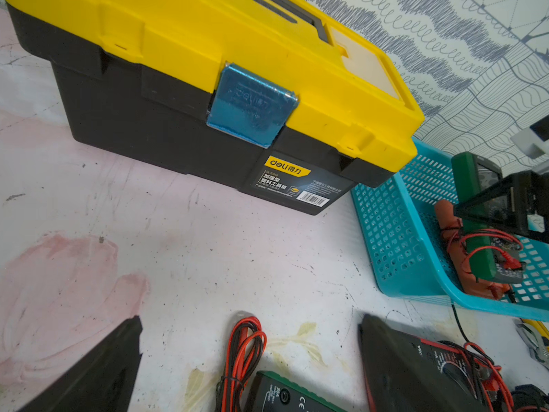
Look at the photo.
**Question:** Judging by the camera image, is 'the gripper is not to the right of the multimeter' false or true?
**Answer:** true

**Question:** If we cropped this photo down to only its right half, would the multimeter still be in it?
**Answer:** yes

